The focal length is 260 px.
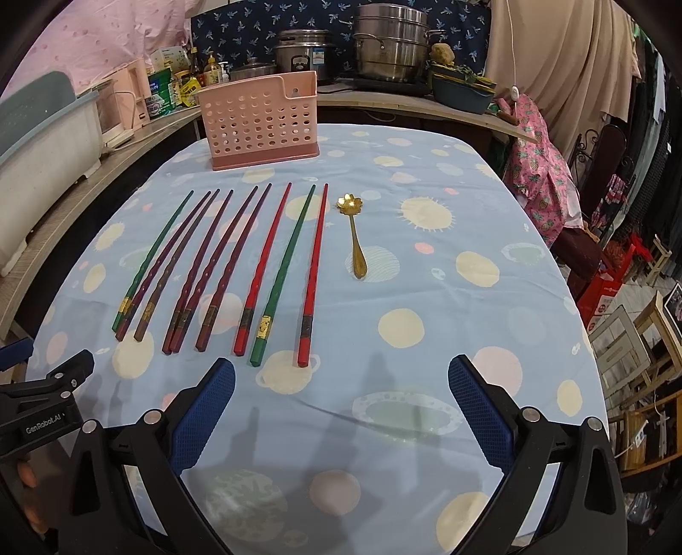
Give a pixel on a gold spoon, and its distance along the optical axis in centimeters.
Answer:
(356, 237), 26.2 centimeters

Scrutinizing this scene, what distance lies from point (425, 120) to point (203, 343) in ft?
2.888

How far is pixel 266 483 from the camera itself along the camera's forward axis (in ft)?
0.404

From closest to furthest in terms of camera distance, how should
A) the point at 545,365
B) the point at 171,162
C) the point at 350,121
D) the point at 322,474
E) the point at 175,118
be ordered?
the point at 322,474 < the point at 545,365 < the point at 171,162 < the point at 175,118 < the point at 350,121

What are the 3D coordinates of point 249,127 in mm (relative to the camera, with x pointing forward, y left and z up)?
(336, 143, 245)

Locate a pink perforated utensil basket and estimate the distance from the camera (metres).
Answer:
(262, 122), 0.333 metres

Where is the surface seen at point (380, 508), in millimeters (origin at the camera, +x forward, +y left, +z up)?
(115, -22, -131)

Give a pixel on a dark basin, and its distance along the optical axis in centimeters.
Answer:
(463, 96), 62.4 centimeters

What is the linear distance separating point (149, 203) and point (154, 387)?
1.053 ft

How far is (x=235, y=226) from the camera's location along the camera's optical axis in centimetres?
27.5

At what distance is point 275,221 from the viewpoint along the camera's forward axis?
10.76 inches

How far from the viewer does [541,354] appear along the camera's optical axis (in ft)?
0.570

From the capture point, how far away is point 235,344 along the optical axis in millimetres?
183

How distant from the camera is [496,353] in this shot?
17.8cm

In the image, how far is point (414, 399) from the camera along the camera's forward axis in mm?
160

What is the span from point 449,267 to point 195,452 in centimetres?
23.8

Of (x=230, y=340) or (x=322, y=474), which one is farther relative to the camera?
(x=230, y=340)

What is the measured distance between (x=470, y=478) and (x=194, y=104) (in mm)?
1272

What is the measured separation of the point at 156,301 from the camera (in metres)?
0.209

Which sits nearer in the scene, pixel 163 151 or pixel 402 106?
pixel 163 151
